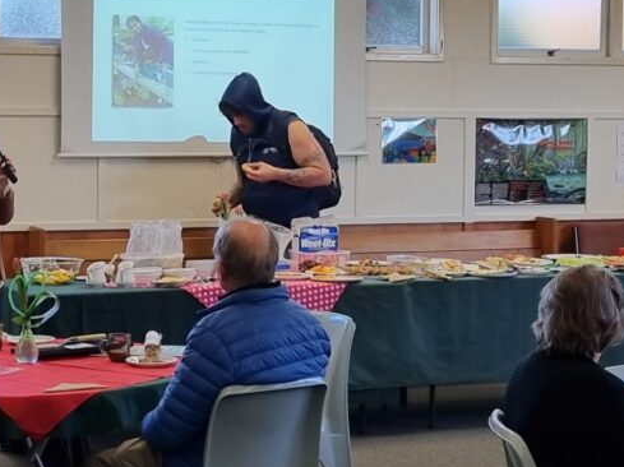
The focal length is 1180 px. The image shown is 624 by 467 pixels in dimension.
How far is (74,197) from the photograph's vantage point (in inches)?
296

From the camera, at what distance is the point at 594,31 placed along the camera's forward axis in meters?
8.59

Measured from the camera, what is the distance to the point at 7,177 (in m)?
5.53

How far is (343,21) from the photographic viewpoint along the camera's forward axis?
26.0 feet

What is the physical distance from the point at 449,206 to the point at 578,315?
5.23 meters

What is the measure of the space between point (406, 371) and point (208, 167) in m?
2.27

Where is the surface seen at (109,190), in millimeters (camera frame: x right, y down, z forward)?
(-1302, -275, 7602)

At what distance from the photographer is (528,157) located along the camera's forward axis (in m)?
8.41

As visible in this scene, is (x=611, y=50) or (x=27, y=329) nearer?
(x=27, y=329)

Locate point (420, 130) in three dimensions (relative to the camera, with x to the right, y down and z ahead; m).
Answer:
(0.75, -0.71, 8.16)

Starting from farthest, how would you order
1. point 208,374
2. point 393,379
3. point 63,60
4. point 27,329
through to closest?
point 63,60, point 393,379, point 27,329, point 208,374

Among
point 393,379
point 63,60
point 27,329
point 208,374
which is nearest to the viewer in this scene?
point 208,374

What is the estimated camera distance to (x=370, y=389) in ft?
20.5

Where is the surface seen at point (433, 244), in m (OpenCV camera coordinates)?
(0.83, 0.07, 8.08)

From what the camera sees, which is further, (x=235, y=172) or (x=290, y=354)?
(x=235, y=172)

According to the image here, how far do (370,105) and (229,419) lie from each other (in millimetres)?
4884

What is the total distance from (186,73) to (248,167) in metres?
1.52

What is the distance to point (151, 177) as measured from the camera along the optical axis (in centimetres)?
768

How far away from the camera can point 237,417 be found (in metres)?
3.42

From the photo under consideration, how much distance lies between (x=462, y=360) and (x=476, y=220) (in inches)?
85.3

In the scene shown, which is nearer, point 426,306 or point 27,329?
point 27,329

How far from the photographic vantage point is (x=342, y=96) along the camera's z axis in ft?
26.1

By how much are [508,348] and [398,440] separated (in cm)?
79
